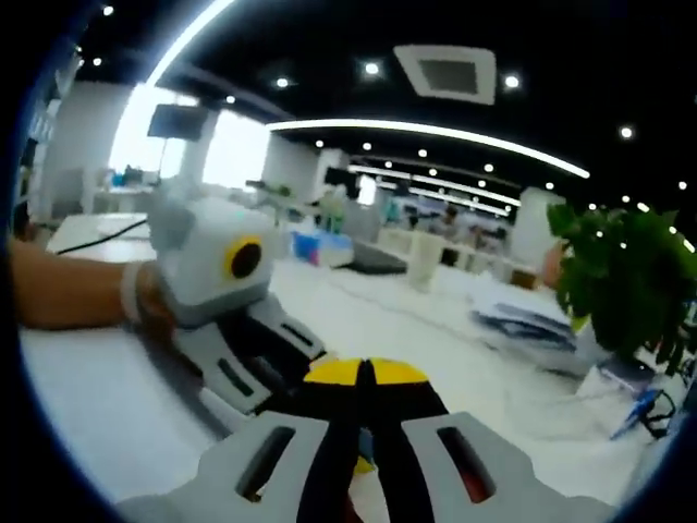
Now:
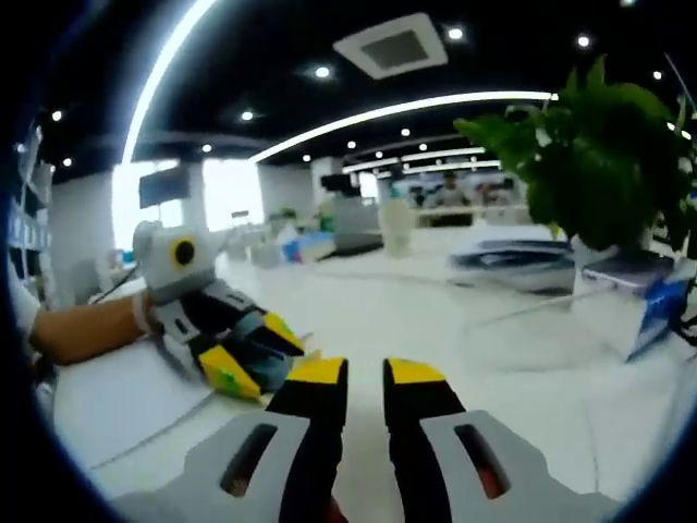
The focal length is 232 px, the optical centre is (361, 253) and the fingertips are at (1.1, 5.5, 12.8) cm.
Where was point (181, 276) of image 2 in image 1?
[228, 290]
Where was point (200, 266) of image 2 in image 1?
[256, 279]
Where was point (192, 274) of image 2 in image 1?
[243, 289]
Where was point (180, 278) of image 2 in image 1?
[225, 292]
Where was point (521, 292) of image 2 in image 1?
[541, 370]
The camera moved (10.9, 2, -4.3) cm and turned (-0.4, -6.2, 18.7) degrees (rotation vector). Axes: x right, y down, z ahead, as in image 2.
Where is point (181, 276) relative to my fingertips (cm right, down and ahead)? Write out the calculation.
Match in image 1: (228, 290)
Lens distortion: too large to triangulate
Depth by eye ≈ 16.2 cm
Right of the camera ≈ -16.2 cm
Down from the camera ≈ 2.0 cm
From the fingertips = (right, down, depth) - fingertips = (-16.2, 2.0, 16.2) - (1.1, 5.5, 12.8) = (-17.3, -3.5, 3.4) cm
Would the fingertips close on that exact spot? no
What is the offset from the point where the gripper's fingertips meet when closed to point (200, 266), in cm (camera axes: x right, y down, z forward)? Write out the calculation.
Match in image 1: (256, 279)
Lens distortion: too large to triangulate
Depth by eye ≈ 18.2 cm
Right of the camera ≈ -15.2 cm
Down from the camera ≈ 1.2 cm
From the fingertips = (right, down, depth) - fingertips = (-15.2, 1.2, 18.2) - (1.1, 5.5, 12.8) = (-16.3, -4.3, 5.4) cm
Would the fingertips close on that exact spot? no
